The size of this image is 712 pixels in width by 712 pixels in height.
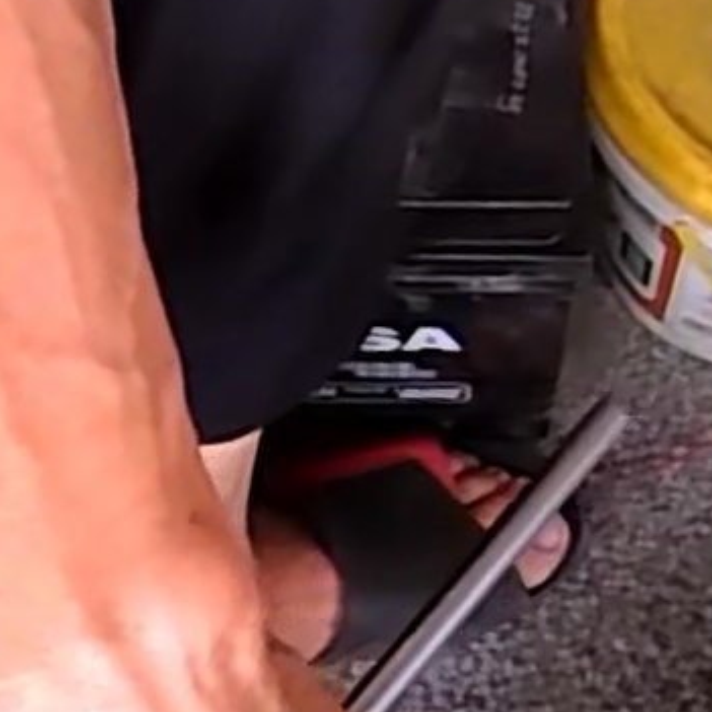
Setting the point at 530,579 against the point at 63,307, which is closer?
the point at 63,307

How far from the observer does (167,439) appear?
0.766ft

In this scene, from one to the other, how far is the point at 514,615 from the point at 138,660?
1.390ft

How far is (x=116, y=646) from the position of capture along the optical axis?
22.0cm

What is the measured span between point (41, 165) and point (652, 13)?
0.360 meters

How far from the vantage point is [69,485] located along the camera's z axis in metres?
0.223

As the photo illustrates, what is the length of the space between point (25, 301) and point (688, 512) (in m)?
0.465

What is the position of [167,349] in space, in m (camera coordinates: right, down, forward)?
(-0.030, -0.001, 0.241)

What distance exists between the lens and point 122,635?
8.69 inches

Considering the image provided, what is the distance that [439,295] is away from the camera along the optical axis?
0.498 meters

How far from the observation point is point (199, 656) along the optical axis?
22.6 cm

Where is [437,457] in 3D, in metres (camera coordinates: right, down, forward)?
(0.033, 0.042, 0.609)

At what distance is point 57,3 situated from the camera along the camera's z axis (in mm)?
235

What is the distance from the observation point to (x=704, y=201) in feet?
1.685

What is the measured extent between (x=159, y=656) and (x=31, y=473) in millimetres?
33

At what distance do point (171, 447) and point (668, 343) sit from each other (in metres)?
0.463

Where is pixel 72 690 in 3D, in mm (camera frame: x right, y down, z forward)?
(-41, 49, 220)

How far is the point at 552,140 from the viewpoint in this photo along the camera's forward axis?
0.482 meters

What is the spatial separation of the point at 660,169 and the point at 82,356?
13.02 inches
